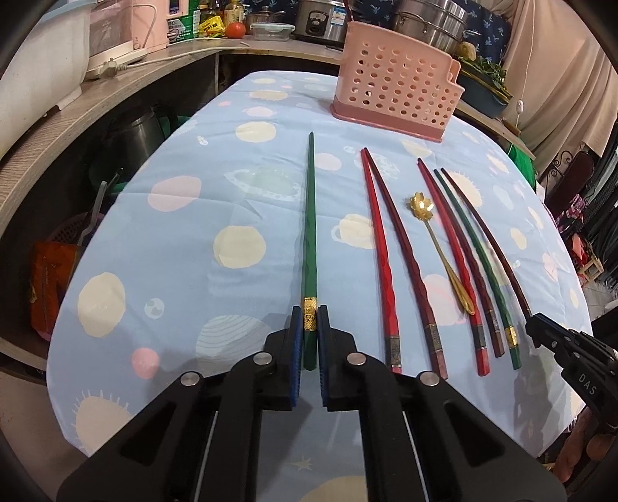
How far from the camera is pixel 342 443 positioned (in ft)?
0.311

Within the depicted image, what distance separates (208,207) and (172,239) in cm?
3.8

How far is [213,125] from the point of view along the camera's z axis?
0.241 meters

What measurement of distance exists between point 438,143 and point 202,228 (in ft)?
1.171

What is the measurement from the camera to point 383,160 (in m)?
0.245

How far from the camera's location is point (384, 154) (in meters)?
0.253

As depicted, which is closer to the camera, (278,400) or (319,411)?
(278,400)

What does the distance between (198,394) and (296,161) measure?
0.207 m

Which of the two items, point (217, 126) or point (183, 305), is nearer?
point (183, 305)

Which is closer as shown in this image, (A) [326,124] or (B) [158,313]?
(B) [158,313]

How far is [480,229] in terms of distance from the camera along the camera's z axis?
210mm

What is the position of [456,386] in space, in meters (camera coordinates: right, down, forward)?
(0.098, 0.091, 0.117)

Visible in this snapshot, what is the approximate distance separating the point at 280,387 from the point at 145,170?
0.754ft

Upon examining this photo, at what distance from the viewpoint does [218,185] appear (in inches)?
7.23

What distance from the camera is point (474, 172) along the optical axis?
0.283 metres

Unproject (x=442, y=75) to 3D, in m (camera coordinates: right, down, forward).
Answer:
(0.183, -0.241, 0.221)

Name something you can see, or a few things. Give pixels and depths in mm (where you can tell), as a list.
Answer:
- curved wooden counter (58,128)
- pink perforated utensil holder (398,96): 259 mm
- blue spotted tablecloth (231,192): 181 mm
- lone green chopstick (309,231): 167 mm

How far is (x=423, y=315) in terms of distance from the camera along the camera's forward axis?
0.144m
